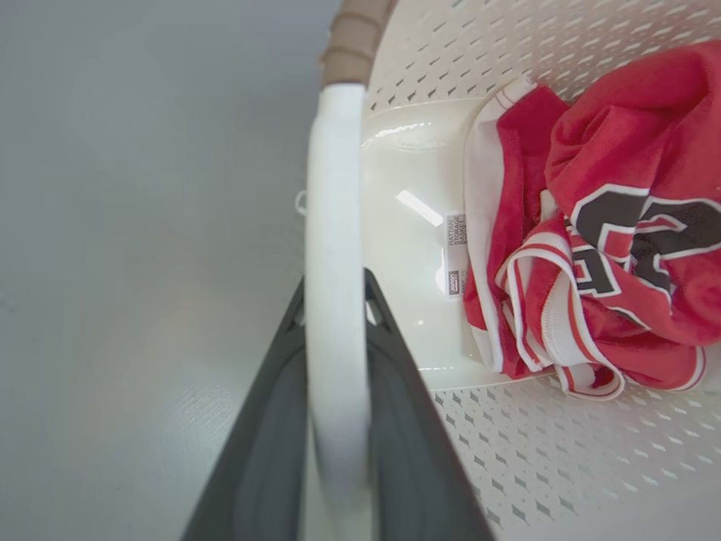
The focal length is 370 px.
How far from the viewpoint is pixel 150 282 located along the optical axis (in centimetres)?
18.9

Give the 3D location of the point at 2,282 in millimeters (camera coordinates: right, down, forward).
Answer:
(-185, 7, 168)

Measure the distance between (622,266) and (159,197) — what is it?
222 mm

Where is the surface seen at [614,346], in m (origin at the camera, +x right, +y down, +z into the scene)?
(0.123, 0.037, 0.187)

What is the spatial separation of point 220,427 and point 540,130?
24.1 centimetres

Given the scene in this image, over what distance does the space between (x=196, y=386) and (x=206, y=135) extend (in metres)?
0.142

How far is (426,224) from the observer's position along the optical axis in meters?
0.215

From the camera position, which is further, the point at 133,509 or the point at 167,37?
the point at 133,509

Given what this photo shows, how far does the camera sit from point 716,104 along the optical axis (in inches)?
4.92

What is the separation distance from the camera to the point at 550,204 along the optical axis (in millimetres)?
179

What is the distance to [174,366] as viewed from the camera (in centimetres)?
20.2

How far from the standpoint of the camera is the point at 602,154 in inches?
5.87

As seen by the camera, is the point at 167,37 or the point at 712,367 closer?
the point at 167,37

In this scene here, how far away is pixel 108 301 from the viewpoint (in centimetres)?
18.5

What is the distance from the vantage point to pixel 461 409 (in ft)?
0.724

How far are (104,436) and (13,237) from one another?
0.121 m

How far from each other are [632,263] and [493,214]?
64mm

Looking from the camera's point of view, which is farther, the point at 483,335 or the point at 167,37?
the point at 483,335

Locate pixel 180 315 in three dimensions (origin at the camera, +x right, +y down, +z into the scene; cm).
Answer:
(-10.1, 2.5, 19.7)

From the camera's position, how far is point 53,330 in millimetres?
179

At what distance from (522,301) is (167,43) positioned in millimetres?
219
